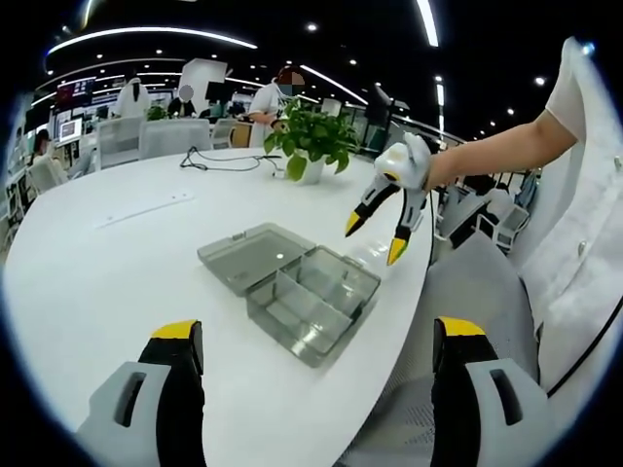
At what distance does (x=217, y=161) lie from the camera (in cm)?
80.9

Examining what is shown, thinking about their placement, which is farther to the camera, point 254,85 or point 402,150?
point 254,85

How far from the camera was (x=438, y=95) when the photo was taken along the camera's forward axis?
11.061 feet

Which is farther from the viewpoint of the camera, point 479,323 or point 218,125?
point 218,125

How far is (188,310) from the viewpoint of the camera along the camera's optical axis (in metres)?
0.213

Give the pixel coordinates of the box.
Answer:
(310, 294)

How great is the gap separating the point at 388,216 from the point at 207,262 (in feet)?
1.892

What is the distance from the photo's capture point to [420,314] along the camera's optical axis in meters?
0.306

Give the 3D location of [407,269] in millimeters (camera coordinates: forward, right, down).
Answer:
(413, 201, 81)

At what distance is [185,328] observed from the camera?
8.0 cm

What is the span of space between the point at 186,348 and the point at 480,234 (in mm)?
470

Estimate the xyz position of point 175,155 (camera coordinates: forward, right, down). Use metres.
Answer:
(0.830, -0.728, -0.401)

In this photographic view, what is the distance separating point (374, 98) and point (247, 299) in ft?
7.289

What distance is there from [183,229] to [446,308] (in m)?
0.502

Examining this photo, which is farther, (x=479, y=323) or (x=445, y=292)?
(x=445, y=292)

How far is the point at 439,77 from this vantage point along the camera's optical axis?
2705 millimetres

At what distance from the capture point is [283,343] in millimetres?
212

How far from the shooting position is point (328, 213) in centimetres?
56.8
